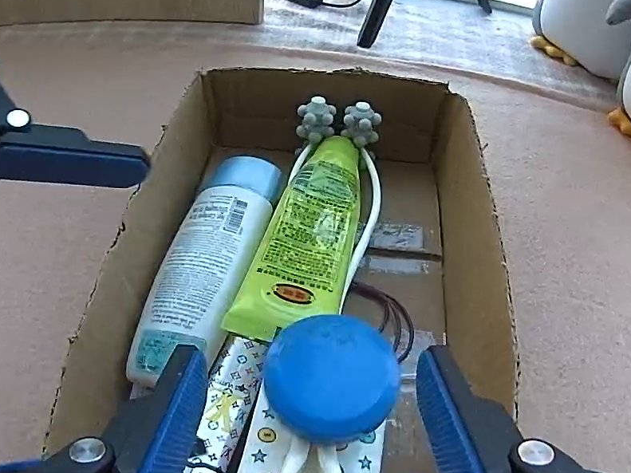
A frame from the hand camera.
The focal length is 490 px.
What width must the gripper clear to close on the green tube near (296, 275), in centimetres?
4 cm.
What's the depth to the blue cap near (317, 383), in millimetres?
161 mm.
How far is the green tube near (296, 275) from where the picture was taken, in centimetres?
21 cm.
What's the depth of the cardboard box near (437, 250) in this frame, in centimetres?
28 cm.
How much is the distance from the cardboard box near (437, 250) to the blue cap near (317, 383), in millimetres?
143 mm.
